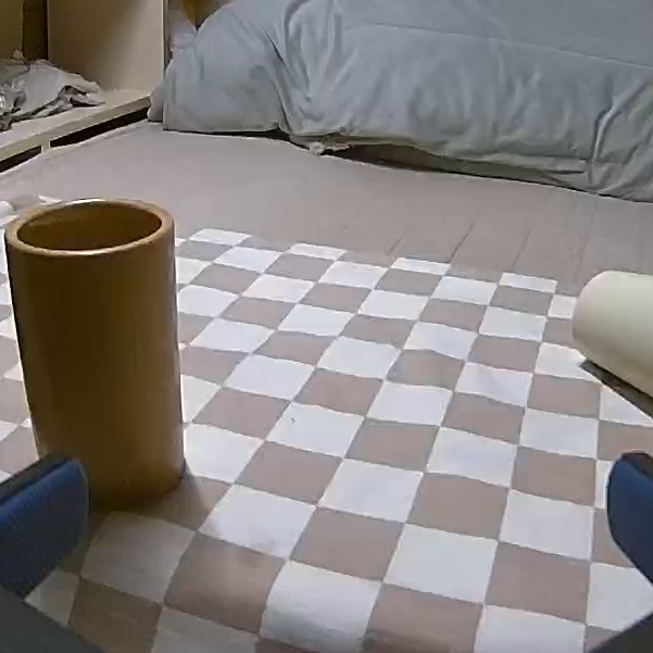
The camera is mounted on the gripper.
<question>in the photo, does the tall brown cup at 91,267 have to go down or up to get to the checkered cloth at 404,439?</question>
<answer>down</answer>
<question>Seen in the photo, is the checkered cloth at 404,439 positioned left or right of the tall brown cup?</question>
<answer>right</answer>
